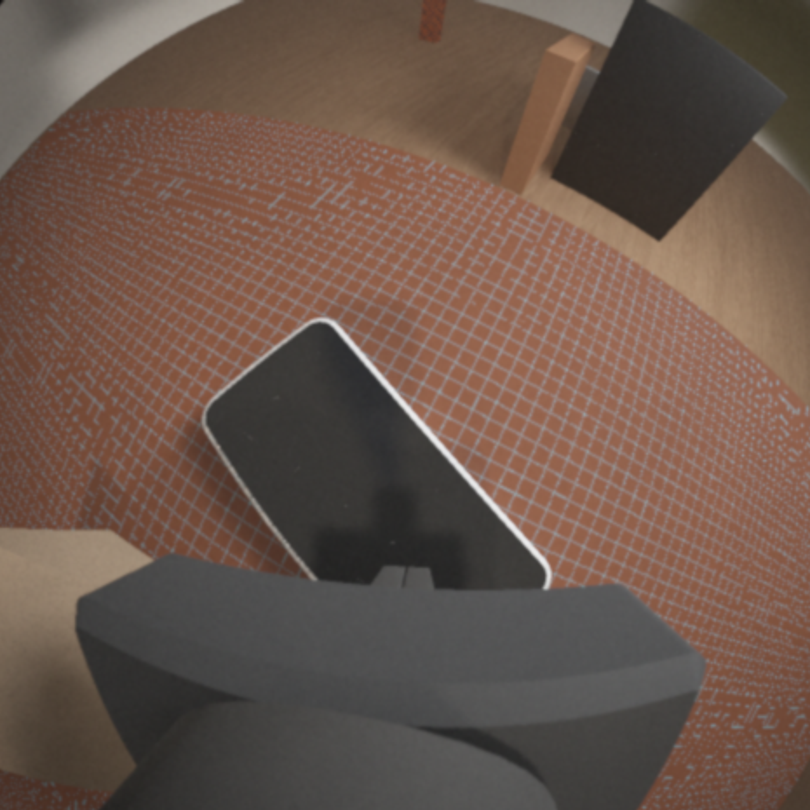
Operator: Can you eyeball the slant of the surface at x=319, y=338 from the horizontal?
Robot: 0°
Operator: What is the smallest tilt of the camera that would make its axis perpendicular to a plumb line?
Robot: 74°
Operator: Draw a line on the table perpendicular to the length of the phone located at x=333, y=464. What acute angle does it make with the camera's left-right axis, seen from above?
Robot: 45°
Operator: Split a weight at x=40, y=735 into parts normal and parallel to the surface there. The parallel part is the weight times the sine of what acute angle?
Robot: 44°
